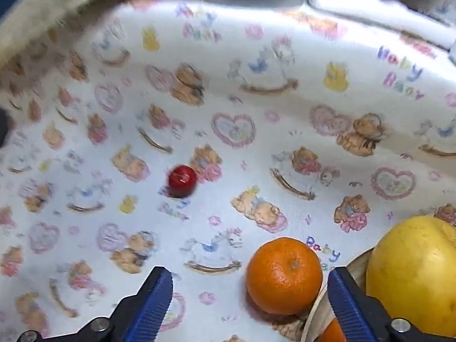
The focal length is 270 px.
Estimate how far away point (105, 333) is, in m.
0.07
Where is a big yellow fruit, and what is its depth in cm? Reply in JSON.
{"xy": [426, 272], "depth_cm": 11.5}
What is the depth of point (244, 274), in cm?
19.3
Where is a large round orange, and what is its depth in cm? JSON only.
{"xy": [283, 276], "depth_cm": 15.5}
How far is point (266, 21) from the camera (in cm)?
13.8
